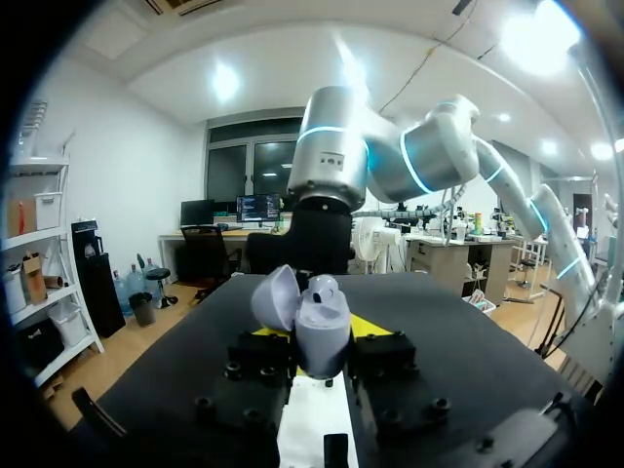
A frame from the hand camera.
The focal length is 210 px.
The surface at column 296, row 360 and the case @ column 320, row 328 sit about 2.9 cm from each other.
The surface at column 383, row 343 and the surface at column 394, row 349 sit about 0.8 cm from each other.
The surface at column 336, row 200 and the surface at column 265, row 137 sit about 311.7 cm from each other.
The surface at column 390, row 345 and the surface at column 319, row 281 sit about 5.1 cm from each other.
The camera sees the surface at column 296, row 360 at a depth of 9.6 cm.
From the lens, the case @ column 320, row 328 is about 8.8 cm away.
